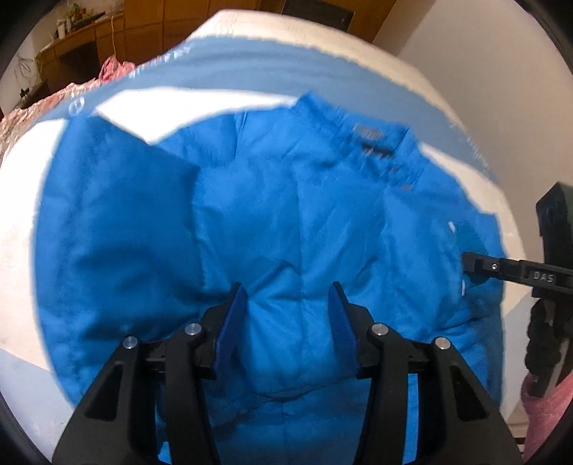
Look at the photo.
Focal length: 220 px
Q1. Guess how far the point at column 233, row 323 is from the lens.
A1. 0.092 meters

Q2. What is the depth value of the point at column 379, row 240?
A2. 0.162 meters

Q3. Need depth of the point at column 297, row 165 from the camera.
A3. 0.174 meters

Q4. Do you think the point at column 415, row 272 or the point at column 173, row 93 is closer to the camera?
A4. the point at column 415, row 272

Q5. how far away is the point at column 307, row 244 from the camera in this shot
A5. 0.140 meters

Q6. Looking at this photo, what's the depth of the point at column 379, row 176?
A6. 0.211 meters

